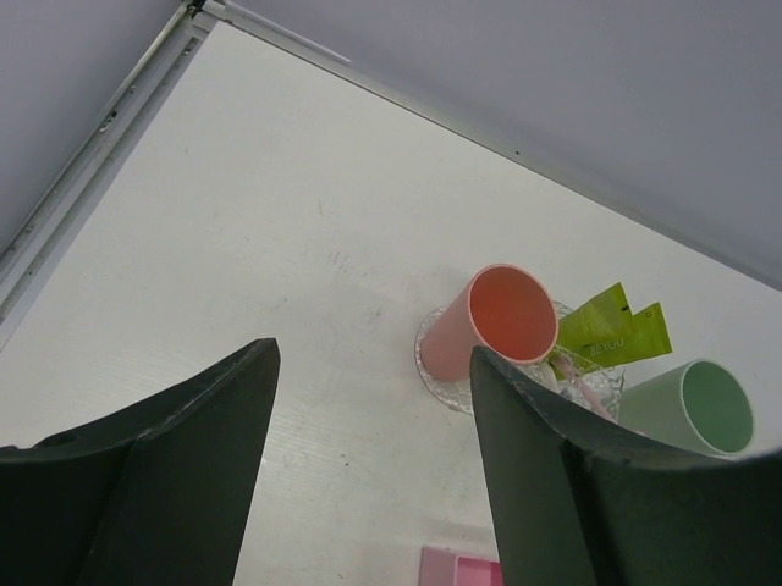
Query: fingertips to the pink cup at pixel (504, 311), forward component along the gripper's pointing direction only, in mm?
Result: 201 mm ahead.
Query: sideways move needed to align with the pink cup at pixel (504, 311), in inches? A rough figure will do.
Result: About 4 in right.
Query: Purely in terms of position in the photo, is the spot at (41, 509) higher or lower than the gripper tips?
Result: In the photo, the spot at (41, 509) appears lower than the gripper tips.
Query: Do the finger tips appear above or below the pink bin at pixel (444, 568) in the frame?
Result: The finger tips appear above the pink bin at pixel (444, 568) in the frame.
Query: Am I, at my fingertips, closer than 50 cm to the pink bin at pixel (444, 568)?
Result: yes
